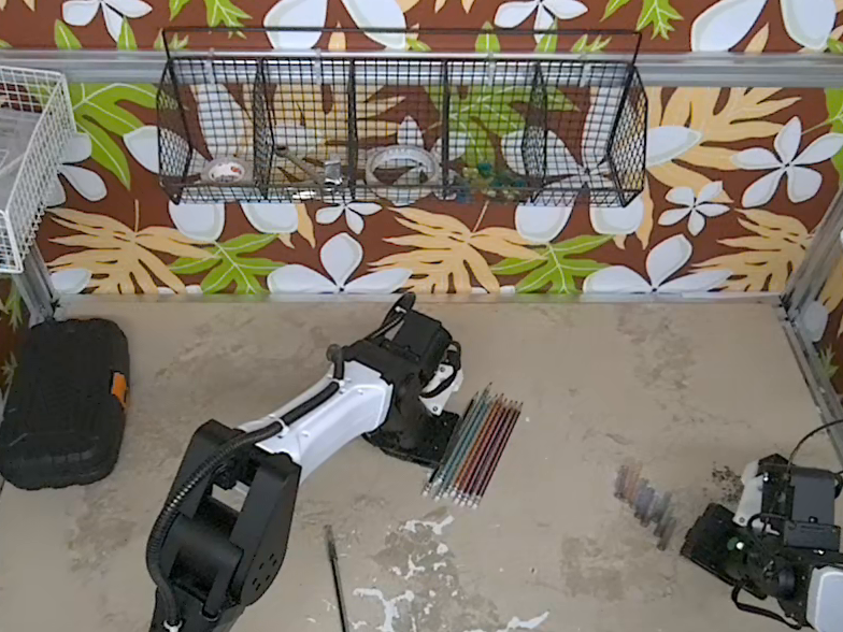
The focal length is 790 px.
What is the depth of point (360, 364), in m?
0.772
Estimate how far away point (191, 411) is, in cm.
110.0
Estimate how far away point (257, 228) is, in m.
1.171
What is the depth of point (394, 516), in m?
0.994
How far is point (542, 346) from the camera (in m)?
1.202
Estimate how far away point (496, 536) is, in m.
0.980
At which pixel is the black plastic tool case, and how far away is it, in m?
(65, 410), 1.019 m
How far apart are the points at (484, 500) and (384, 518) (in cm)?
13.0
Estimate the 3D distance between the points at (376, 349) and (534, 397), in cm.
37.4
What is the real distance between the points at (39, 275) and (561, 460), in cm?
82.4
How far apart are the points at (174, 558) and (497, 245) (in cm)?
74.5
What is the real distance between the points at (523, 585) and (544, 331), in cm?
42.2
